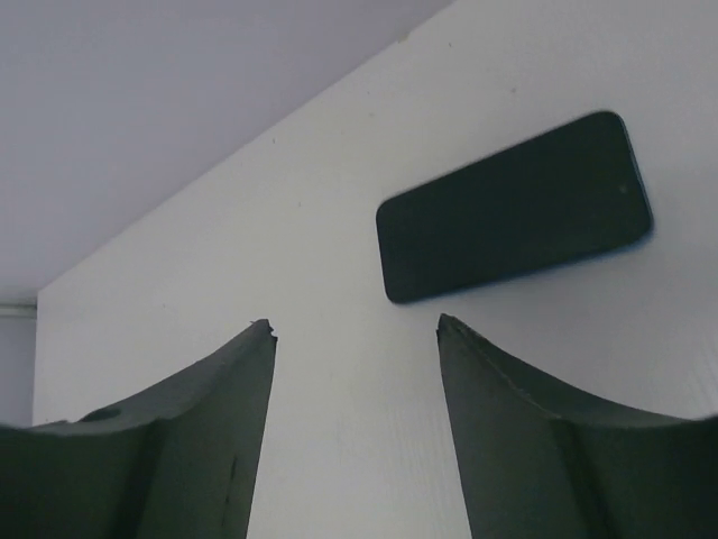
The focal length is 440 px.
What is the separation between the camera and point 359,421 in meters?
0.286

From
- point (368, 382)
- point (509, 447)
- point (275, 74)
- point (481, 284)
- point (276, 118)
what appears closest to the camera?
point (509, 447)

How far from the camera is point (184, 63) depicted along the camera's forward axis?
0.957 ft

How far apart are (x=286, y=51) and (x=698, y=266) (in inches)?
10.58

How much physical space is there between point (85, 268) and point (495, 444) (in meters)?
0.637

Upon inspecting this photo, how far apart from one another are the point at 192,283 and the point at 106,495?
39.1 centimetres

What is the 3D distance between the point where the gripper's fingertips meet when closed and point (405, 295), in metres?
0.125

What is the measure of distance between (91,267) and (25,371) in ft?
0.961

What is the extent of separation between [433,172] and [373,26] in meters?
0.106

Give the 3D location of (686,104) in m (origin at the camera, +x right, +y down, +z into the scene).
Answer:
(0.149, -0.078, 0.199)

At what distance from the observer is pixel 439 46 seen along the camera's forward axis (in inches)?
11.15

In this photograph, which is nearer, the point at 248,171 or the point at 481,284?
the point at 481,284

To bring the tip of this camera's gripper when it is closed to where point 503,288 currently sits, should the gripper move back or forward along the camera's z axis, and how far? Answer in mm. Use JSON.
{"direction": "forward", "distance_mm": 90}

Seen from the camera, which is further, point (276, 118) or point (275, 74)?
point (276, 118)

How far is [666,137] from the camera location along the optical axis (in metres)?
0.202

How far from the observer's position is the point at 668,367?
0.191 m

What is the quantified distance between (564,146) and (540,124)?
23 millimetres

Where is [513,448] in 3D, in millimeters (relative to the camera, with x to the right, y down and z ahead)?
(27, 31, 77)

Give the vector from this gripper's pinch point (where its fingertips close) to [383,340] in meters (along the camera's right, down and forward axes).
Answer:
(0.016, 0.024, 0.134)

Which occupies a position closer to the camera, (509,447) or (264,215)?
(509,447)

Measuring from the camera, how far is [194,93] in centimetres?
32.1

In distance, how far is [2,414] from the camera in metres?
0.674

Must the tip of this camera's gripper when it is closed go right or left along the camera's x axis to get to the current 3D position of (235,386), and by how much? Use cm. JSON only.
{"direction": "left", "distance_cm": 2.7}

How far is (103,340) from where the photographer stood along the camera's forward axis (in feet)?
1.727

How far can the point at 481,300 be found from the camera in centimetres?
24.6

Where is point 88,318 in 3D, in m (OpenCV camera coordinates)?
(-0.352, 0.055, 0.561)

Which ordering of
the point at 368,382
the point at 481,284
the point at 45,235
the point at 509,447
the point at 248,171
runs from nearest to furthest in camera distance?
the point at 509,447 → the point at 481,284 → the point at 368,382 → the point at 248,171 → the point at 45,235
